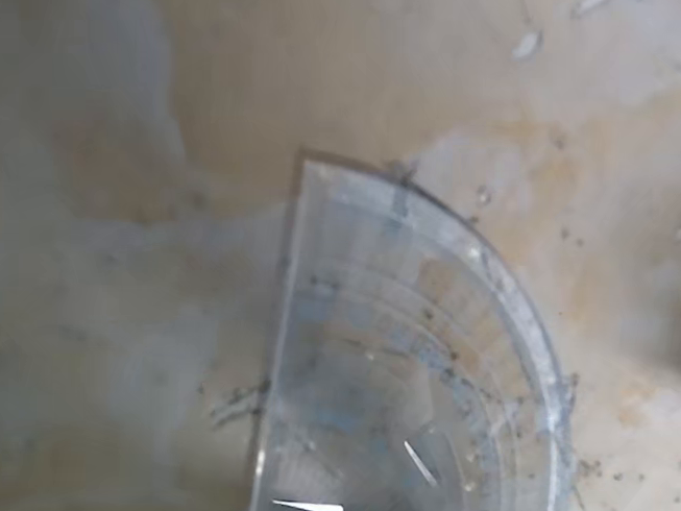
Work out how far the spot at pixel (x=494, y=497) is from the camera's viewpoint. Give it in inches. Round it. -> The range from the camera to the spot at pixel (x=494, y=497) is 4 inches.
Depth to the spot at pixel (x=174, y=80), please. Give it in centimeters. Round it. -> In camera coordinates, the spot at pixel (x=174, y=80) has a depth of 8 centimeters.
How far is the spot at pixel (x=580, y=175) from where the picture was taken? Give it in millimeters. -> The spot at pixel (x=580, y=175) appears at a camera distance of 101 millimeters.
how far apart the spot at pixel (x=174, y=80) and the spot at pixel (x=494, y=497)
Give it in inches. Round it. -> A string stretched from the spot at pixel (x=174, y=80) to the spot at pixel (x=494, y=497) would measure 3 inches.
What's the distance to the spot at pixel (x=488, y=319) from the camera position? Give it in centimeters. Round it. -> The z-distance from the camera to the spot at pixel (x=488, y=319) is 10 centimeters.
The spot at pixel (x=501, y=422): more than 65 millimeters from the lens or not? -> Yes
